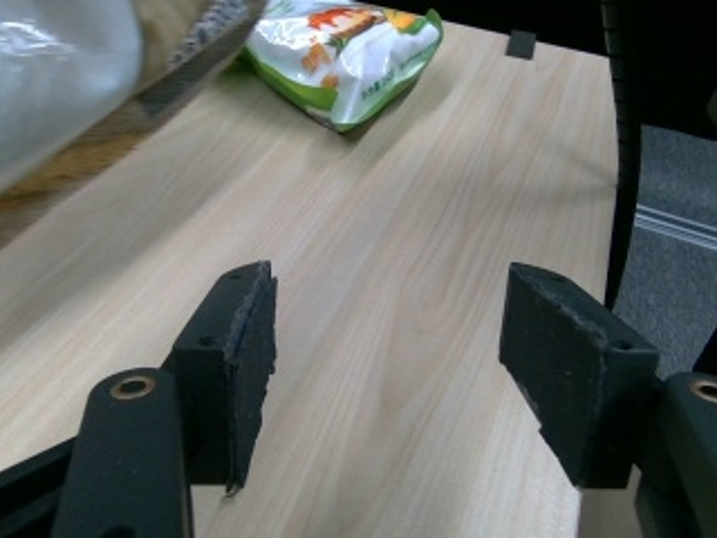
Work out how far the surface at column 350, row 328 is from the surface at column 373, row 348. 1.3 centimetres.
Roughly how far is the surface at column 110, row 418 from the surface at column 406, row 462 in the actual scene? 12.4 centimetres.
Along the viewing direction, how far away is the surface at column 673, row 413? 6.6 centimetres.
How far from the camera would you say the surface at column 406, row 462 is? 16.5 centimetres.
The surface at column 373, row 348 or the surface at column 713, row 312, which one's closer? The surface at column 373, row 348.
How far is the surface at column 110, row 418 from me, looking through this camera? 6.0 centimetres.
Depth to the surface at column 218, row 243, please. 22.8 centimetres.
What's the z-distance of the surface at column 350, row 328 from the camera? 20.1 centimetres.
